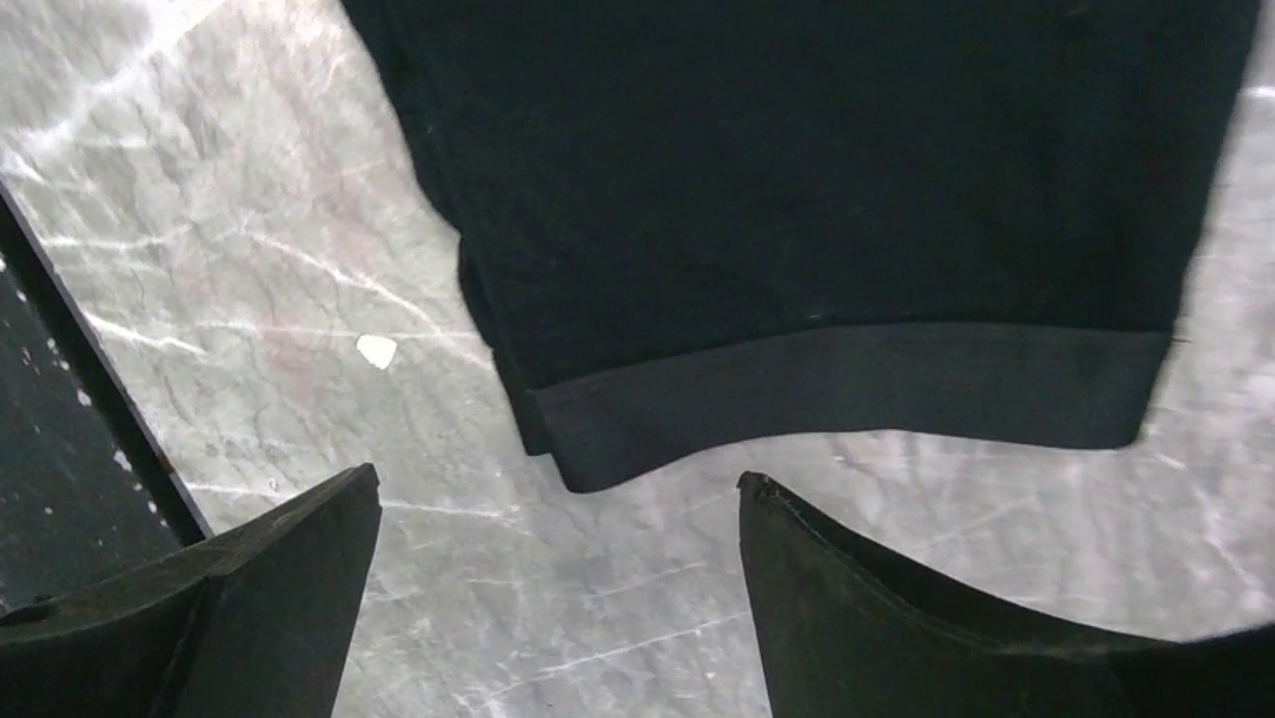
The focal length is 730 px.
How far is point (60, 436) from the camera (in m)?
0.205
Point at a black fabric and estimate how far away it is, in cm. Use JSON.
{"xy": [726, 174], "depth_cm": 16.4}
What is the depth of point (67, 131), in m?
0.173
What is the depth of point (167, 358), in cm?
19.5
